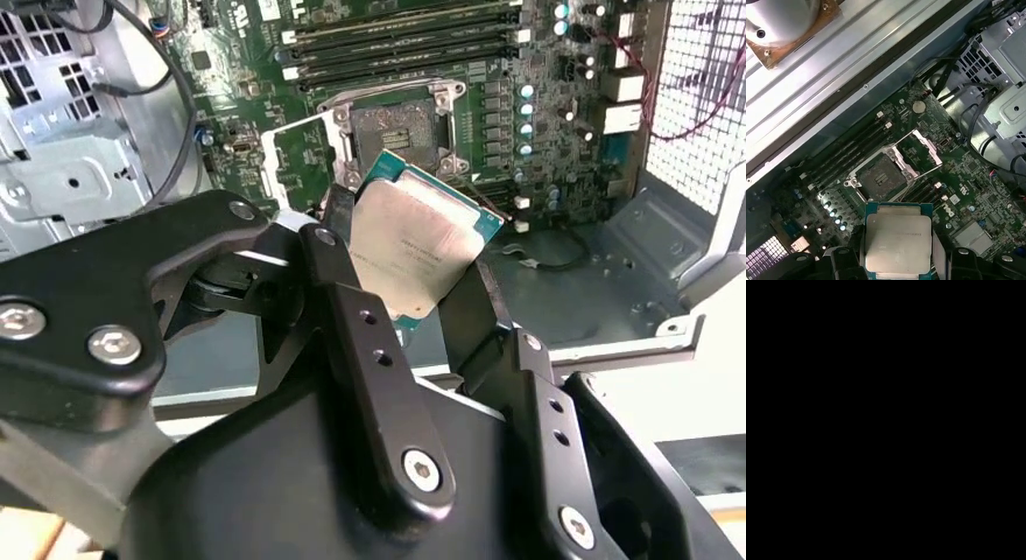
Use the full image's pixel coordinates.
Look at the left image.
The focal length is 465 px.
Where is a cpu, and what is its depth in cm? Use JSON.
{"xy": [414, 245], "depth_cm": 14.5}
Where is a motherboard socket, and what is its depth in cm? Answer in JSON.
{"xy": [397, 131], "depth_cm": 32.9}
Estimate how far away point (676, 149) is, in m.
0.269
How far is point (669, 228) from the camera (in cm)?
26.9
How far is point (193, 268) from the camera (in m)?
0.088
